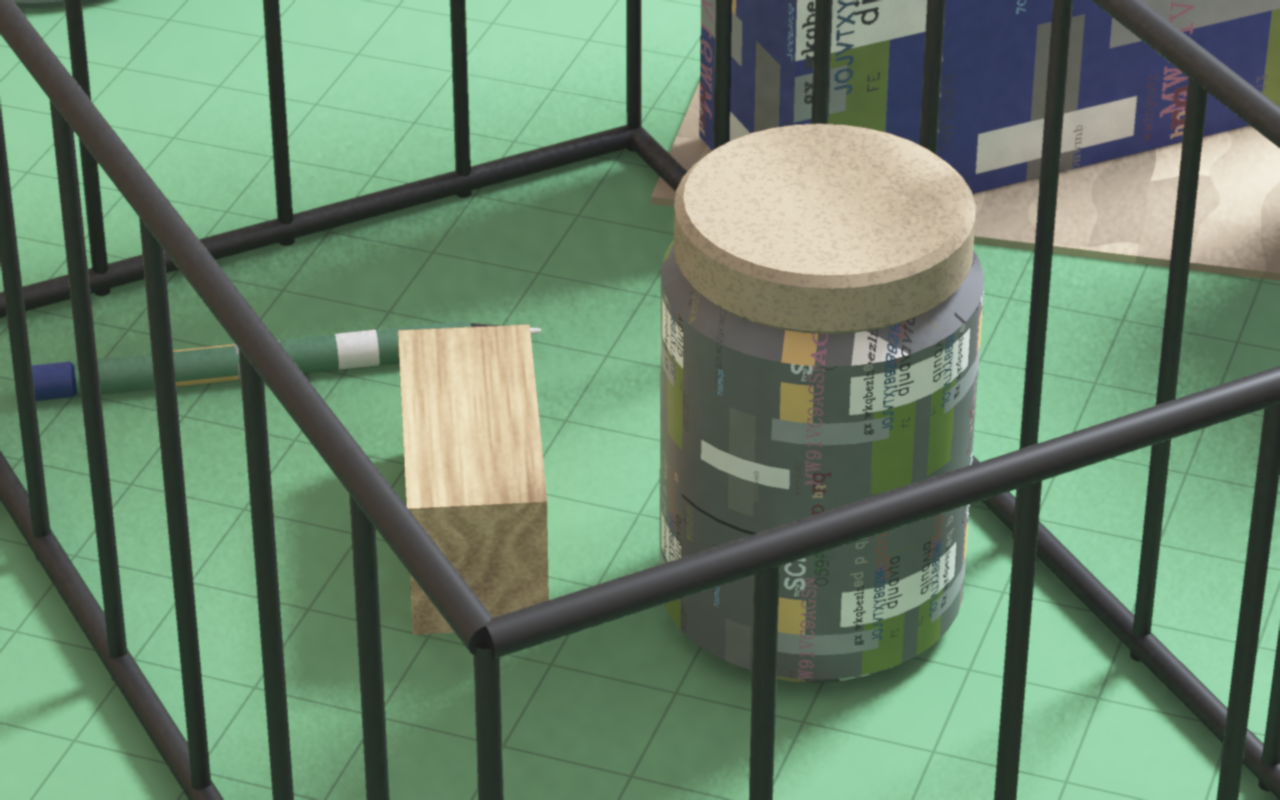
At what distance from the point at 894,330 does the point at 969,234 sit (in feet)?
0.089

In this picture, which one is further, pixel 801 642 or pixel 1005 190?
pixel 1005 190

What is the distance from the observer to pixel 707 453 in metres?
0.801

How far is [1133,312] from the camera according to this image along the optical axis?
3.138 ft

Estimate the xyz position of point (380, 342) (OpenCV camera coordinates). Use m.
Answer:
(-0.066, -0.015, 0.930)

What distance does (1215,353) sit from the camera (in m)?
0.941

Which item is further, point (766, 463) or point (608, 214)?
point (608, 214)

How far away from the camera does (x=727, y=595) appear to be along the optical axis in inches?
32.24

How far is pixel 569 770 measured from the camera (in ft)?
2.651

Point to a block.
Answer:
(476, 463)

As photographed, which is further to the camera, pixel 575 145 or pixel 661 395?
pixel 575 145

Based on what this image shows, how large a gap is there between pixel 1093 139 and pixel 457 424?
24.0cm

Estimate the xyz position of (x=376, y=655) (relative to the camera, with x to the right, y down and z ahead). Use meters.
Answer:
(-0.047, 0.046, 0.655)

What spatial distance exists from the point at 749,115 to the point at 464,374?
0.154 meters

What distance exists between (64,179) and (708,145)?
298mm

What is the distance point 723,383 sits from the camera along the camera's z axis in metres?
0.787

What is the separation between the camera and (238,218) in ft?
3.259

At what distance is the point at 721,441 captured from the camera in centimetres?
79.6
